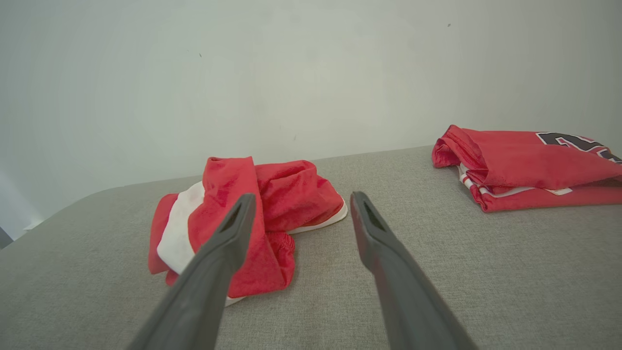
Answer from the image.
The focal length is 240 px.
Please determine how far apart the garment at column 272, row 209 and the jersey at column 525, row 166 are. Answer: 28.3 cm
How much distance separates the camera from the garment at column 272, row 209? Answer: That's 22.3 cm.
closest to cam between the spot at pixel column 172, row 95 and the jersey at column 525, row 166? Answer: That would be the jersey at column 525, row 166.
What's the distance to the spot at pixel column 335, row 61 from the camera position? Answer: Its depth is about 55.4 cm.
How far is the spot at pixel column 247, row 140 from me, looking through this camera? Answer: The depth is 66.9 cm.
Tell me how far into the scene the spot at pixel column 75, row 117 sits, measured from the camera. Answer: Its depth is about 68.5 cm.
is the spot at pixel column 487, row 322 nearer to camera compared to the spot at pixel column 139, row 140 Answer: Yes.
